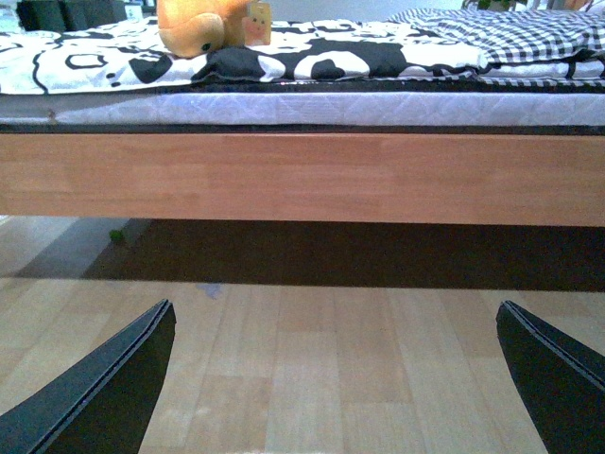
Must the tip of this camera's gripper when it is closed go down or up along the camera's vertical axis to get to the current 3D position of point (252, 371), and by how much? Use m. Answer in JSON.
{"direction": "down", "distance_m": 0.251}

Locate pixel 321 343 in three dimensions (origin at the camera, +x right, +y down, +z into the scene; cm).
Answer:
(4.1, 23.8, 79.7)

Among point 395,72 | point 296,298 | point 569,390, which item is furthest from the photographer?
point 296,298

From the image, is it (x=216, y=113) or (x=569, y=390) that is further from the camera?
(x=216, y=113)

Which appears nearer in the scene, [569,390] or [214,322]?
[569,390]

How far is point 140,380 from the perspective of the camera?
3.26 inches

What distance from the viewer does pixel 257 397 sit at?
677 millimetres

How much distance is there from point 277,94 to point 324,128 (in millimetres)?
102

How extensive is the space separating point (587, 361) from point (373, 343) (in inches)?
29.79

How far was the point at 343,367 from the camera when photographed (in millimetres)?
740

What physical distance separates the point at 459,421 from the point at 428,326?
23.7 centimetres

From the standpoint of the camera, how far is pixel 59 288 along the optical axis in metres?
0.95

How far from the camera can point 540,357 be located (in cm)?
8.4

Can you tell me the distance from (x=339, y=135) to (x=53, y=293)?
2.647ft

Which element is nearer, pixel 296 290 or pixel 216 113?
pixel 216 113

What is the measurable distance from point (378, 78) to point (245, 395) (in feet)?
2.02

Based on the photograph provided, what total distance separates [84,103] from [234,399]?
599 mm

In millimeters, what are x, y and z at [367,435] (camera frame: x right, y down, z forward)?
(105, 333, 609)

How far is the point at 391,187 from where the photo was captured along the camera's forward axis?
0.70 metres

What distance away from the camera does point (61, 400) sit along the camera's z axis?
6.5 centimetres

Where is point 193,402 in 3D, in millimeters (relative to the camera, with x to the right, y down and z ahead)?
(-195, 305, 667)

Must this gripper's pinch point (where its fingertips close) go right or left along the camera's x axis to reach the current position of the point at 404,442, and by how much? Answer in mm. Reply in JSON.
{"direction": "right", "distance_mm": 155}

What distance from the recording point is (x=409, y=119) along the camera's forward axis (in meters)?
0.67

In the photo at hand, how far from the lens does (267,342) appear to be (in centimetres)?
80.0

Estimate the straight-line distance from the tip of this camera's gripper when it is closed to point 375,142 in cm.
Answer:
60.5

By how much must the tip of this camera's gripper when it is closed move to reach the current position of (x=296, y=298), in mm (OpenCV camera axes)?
(-23, 141, 820)

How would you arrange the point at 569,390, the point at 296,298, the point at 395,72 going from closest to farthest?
the point at 569,390 → the point at 395,72 → the point at 296,298
